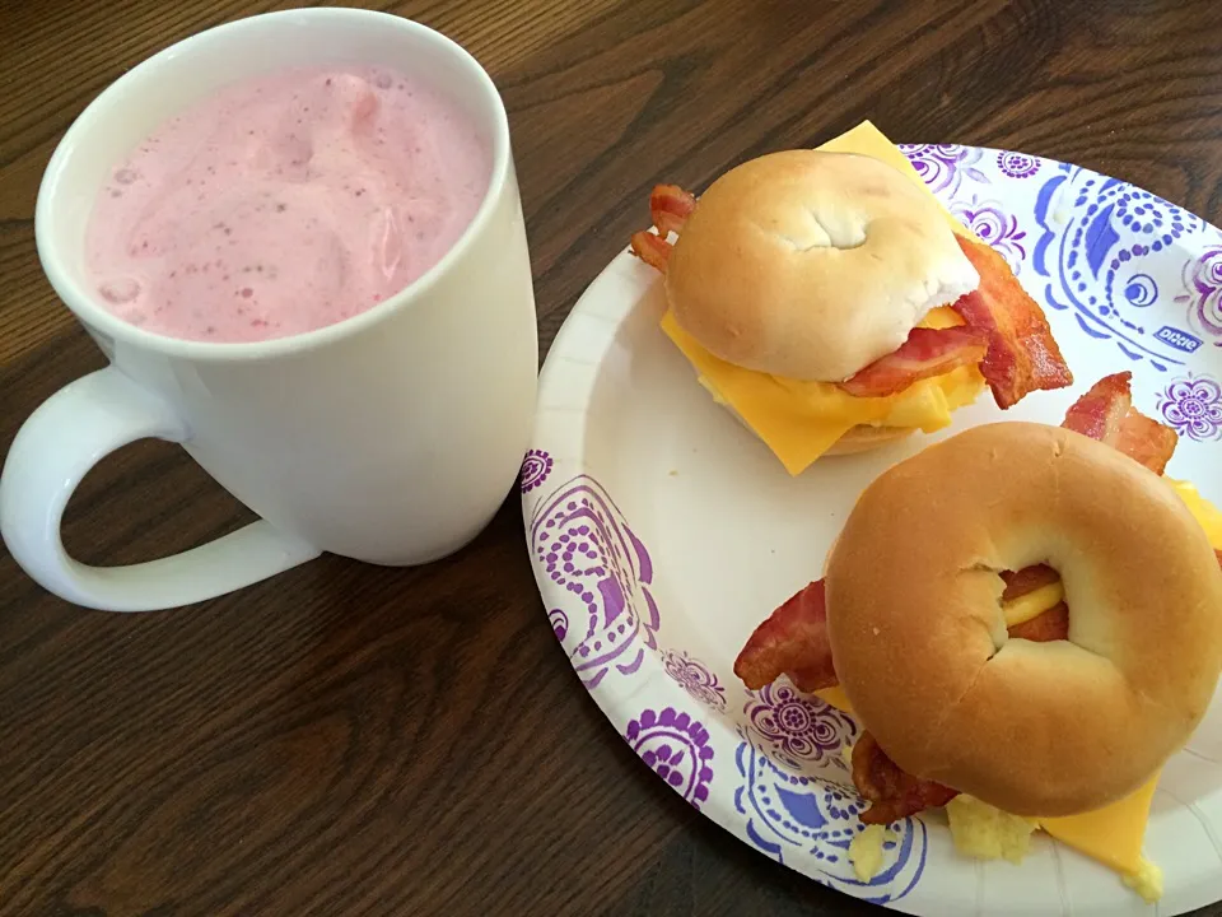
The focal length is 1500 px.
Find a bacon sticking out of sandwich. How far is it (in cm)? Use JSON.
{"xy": [811, 639], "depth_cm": 35.6}
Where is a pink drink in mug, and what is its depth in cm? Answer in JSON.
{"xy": [284, 204], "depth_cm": 30.1}
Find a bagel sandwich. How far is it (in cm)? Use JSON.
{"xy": [842, 301], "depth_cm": 38.6}
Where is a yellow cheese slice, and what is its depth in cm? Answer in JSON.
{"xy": [822, 401], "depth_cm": 39.3}
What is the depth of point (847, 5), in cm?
47.6
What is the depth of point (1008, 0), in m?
0.475
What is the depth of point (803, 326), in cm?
38.7
